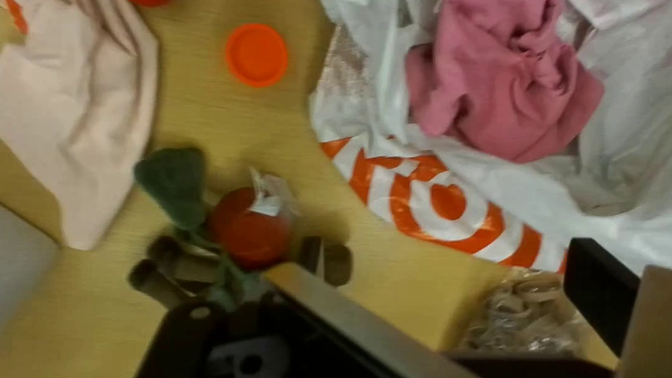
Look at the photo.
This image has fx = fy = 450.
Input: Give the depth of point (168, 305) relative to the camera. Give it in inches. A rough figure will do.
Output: 19 in, roughly.
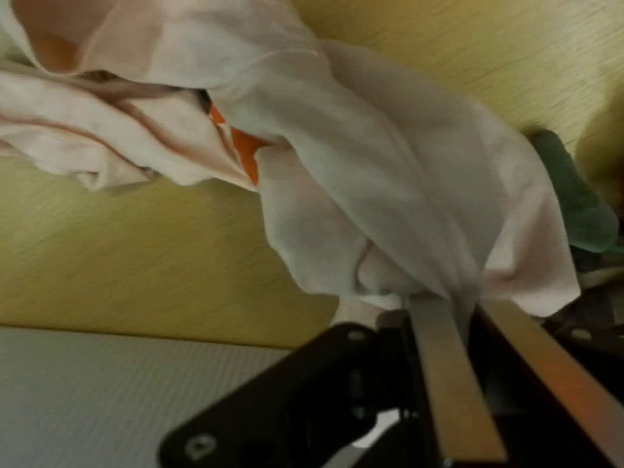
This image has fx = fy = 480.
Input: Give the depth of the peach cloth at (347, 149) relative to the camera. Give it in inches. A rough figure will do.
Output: 6 in, roughly.
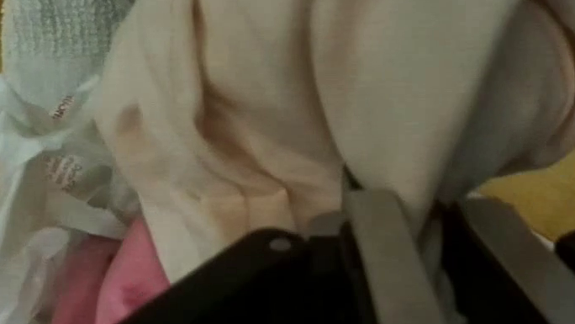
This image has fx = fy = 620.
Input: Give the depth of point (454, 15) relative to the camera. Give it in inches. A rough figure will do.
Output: 5 in, roughly.
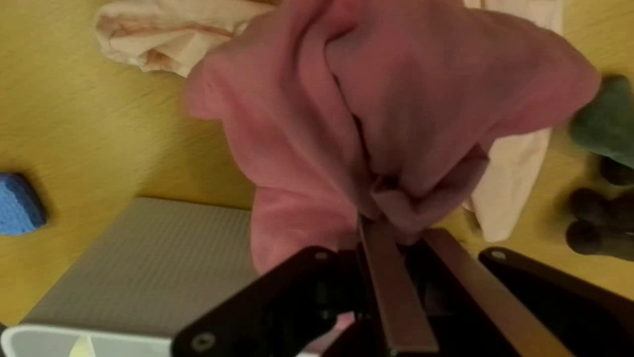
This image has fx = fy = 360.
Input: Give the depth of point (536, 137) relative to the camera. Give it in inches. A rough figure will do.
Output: 12 in, roughly.
